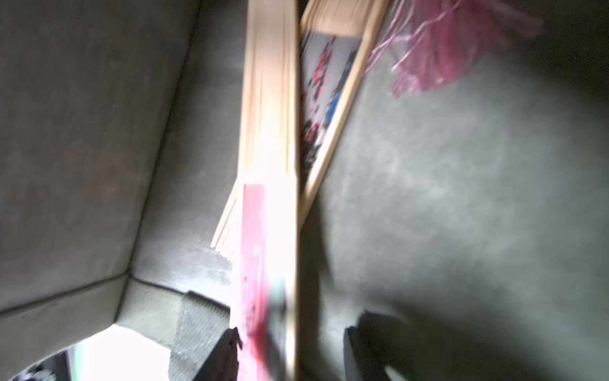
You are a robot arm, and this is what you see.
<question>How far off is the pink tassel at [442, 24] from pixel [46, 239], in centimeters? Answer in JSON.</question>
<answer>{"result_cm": 16}</answer>
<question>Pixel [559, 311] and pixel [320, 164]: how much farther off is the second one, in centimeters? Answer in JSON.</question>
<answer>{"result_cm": 3}</answer>
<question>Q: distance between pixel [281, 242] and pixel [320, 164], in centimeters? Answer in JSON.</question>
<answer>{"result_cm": 3}</answer>
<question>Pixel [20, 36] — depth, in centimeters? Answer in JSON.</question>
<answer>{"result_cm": 7}</answer>
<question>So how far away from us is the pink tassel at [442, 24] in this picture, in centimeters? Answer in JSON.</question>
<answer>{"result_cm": 9}</answer>
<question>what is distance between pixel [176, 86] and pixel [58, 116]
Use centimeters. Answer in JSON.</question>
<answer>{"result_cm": 6}</answer>
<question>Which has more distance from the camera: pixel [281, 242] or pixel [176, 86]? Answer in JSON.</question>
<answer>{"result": "pixel [176, 86]"}</answer>
